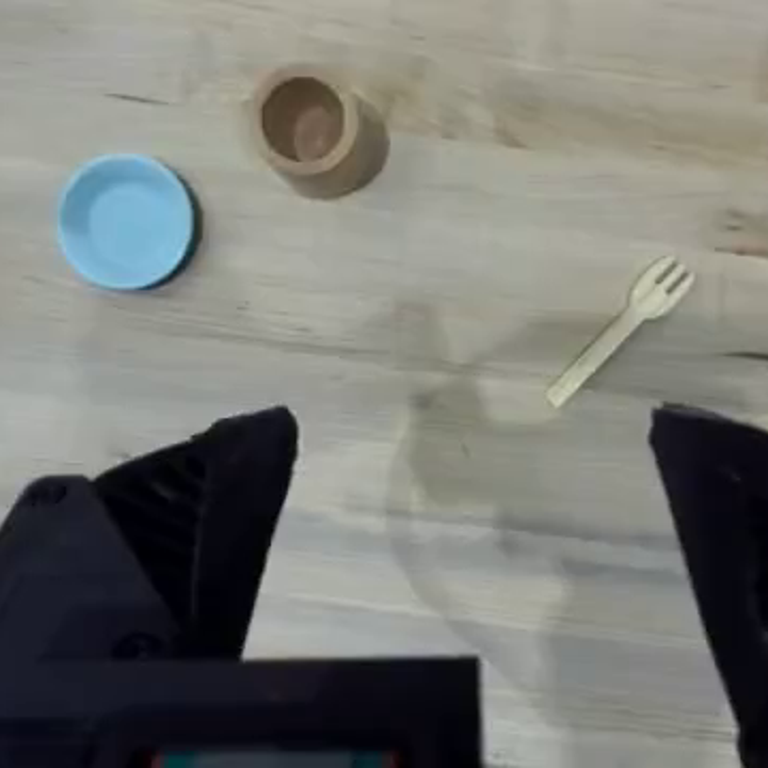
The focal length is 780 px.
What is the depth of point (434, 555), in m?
0.464
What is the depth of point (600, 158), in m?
0.461
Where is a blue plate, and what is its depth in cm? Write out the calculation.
Location: (124, 201)
Edge pixels: (60, 222), (193, 222)
Apparent span = 193 - 60 = 133 px
Real span ≈ 7.7 cm
Distance from the camera = focal length × real span / apparent span = 780 × 7.7 / 133 = 45.2 cm
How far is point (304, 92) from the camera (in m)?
0.414
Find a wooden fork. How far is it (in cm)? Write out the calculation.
Location: (664, 280)
Edge pixels: (549, 399), (681, 266)
Apparent span = √((681 - 549)² + (399 - 266)²) = 187 px
Real span ≈ 11.0 cm
Distance from the camera = focal length × real span / apparent span = 780 × 11.0 / 187 = 45.9 cm
